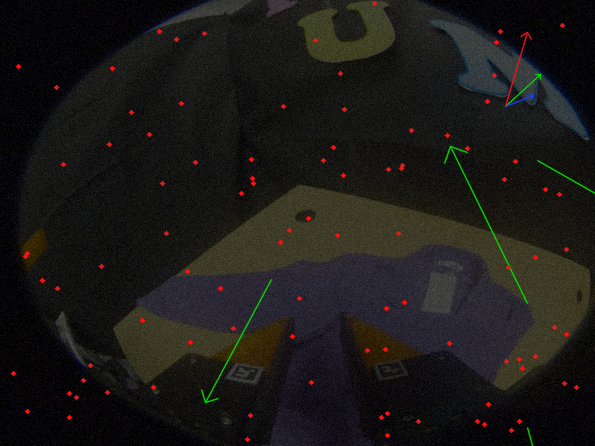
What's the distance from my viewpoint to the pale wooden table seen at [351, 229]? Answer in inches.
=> From the viewpoint of this photo, the pale wooden table seen at [351, 229] is 17.0 inches away.
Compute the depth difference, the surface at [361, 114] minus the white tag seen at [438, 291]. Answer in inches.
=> The depth of the surface at [361, 114] exceeds that of the white tag seen at [438, 291] by 7.1 inches.
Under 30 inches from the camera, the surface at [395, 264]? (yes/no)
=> yes
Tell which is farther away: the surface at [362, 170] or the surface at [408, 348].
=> Between the surface at [362, 170] and the surface at [408, 348], the object deeper in the scene is the surface at [362, 170].
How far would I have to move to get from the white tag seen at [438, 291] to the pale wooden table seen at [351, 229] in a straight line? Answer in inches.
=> The distance of the white tag seen at [438, 291] from the pale wooden table seen at [351, 229] is about 9.5 inches.
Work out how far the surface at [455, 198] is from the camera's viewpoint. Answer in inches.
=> The camera is separated from the surface at [455, 198] by 14.3 inches.
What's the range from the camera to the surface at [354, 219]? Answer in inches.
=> In camera coordinates, the surface at [354, 219] has a depth of 18.2 inches.
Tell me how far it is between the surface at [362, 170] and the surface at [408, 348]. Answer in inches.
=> The straight-line distance between the surface at [362, 170] and the surface at [408, 348] is 20.5 inches.
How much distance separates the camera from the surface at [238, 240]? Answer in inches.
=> The surface at [238, 240] sits 19.0 inches from the camera.
